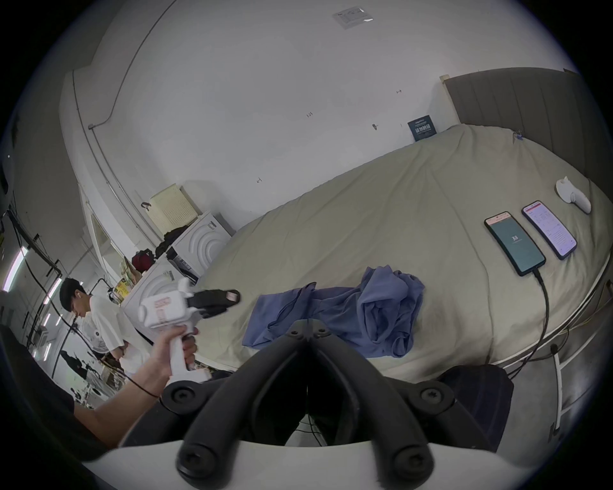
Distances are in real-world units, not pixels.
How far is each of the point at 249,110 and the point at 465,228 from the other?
145.3 cm

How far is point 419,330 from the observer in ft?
0.772

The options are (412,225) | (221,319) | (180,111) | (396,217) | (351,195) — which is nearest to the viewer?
(412,225)

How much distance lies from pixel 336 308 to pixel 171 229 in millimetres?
1782

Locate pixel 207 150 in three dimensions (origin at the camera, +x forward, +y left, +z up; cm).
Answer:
(132.7, 89.0, 85.1)

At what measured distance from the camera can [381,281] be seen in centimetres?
25.1

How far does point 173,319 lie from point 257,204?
1420 mm

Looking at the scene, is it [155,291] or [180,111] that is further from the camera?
[180,111]

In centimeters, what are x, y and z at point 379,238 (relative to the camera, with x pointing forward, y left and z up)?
(45.1, -19.0, 1.7)

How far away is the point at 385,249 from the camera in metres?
0.411

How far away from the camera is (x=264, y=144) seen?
4.003 feet

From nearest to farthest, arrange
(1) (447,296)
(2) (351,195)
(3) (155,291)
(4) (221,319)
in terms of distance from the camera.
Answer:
(1) (447,296)
(4) (221,319)
(2) (351,195)
(3) (155,291)

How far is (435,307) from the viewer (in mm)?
244

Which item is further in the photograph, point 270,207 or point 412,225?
point 270,207

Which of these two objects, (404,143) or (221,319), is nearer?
(221,319)

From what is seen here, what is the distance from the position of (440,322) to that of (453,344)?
1.74 inches

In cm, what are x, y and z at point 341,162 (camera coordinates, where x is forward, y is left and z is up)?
(118.9, -24.5, 58.8)

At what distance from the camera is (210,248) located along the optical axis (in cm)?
148.9

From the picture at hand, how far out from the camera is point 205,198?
5.512ft

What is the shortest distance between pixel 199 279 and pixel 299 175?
1.085 metres

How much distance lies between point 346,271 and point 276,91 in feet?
4.173

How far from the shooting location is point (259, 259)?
0.795 meters

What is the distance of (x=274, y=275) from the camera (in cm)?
61.5
